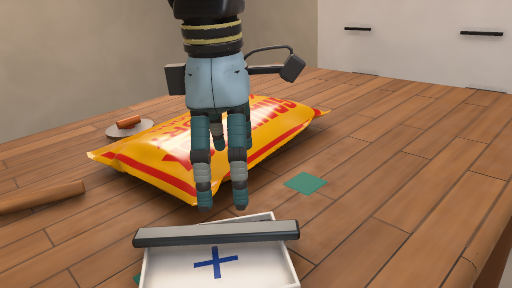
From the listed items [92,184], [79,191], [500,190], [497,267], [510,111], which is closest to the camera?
[500,190]

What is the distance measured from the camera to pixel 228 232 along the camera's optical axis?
43.5cm

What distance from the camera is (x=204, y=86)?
0.316 metres

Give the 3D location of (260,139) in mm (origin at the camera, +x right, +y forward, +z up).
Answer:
(9, 651, 9)

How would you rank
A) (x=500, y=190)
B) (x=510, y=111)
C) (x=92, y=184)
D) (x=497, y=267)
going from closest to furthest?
(x=500, y=190), (x=92, y=184), (x=510, y=111), (x=497, y=267)

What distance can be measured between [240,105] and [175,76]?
0.253ft

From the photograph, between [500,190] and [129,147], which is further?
[129,147]

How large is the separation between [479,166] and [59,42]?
127.46 inches

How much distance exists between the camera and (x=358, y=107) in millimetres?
903

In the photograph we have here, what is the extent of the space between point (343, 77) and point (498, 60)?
1.750 feet

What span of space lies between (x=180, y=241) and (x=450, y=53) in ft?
4.132

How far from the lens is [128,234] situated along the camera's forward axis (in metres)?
0.497

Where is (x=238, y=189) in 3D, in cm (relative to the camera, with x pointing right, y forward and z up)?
(-1.7, 33.3, -4.5)

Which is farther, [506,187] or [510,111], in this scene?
[510,111]

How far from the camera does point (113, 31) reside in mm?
3174

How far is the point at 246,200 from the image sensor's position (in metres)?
0.337

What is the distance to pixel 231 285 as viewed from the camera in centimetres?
39.0

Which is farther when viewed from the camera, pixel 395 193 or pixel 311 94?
pixel 311 94

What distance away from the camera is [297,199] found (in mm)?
545

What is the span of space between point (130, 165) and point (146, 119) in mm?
319

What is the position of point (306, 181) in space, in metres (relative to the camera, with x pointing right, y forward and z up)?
(0.089, 0.590, -0.066)

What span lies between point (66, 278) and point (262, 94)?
0.770m

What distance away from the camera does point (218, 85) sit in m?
0.316
